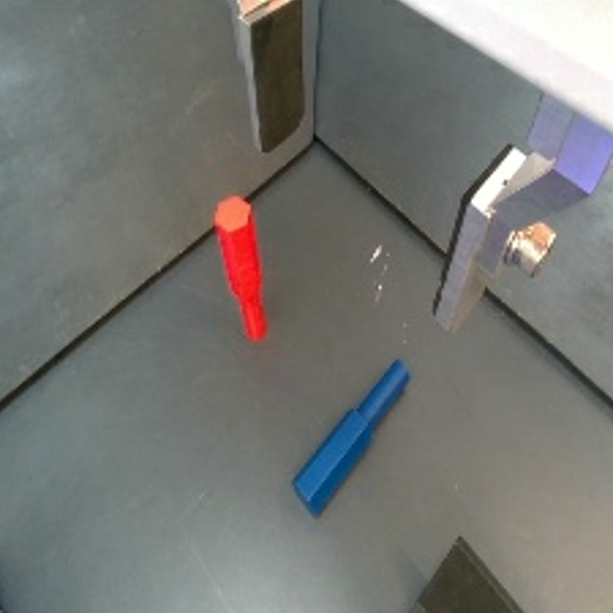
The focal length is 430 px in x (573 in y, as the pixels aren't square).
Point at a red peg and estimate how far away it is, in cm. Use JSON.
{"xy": [243, 271], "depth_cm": 27.9}
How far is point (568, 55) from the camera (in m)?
0.062
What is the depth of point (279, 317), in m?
0.347
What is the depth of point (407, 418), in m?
0.307
